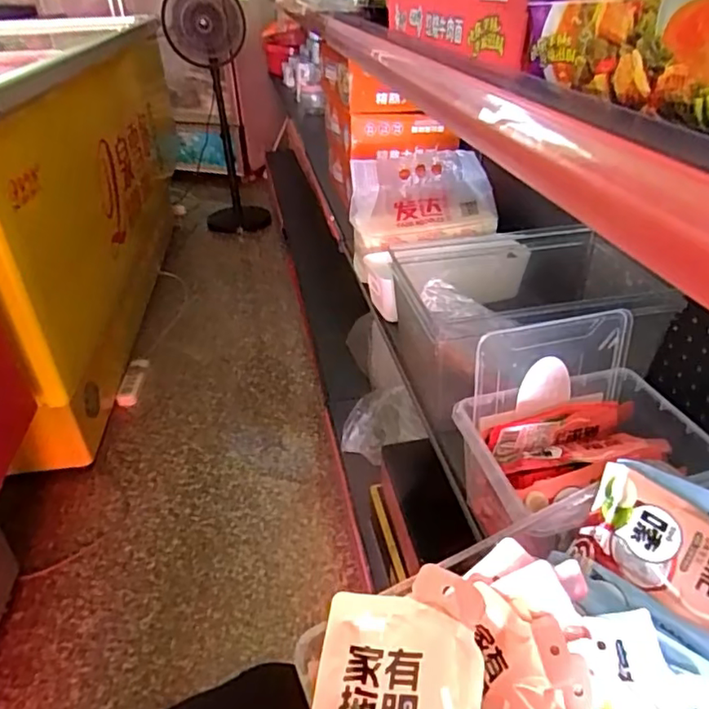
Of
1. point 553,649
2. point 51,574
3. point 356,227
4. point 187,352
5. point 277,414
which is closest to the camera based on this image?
point 553,649

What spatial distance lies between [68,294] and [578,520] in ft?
4.834

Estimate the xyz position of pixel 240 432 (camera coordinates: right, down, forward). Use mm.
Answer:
(-294, 202, 1528)

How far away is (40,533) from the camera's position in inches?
51.87

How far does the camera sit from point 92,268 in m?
1.591

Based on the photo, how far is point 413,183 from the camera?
3.335 feet

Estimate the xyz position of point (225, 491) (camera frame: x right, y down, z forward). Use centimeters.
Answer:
(-29.4, 31.3, 135.9)

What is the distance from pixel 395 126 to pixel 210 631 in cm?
106.0

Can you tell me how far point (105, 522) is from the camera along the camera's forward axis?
1315 millimetres

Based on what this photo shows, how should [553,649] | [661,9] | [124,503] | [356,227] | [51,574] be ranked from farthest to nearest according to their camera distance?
[124,503]
[51,574]
[356,227]
[553,649]
[661,9]

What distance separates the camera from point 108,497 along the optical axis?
1.381 meters

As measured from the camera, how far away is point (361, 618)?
27.7 cm

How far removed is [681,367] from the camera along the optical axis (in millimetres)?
683

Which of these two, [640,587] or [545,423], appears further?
[545,423]

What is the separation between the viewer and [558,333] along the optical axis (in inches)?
20.90

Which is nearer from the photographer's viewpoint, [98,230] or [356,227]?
[356,227]

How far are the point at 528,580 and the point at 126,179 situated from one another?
184.7cm

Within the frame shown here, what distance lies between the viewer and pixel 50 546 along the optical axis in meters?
1.279

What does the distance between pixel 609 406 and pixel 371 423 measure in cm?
62.3

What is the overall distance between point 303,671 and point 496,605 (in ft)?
0.389

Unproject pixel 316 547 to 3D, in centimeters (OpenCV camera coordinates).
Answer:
(-7.7, 39.4, 121.2)

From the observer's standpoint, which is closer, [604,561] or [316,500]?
[604,561]

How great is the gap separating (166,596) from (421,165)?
93.6 centimetres
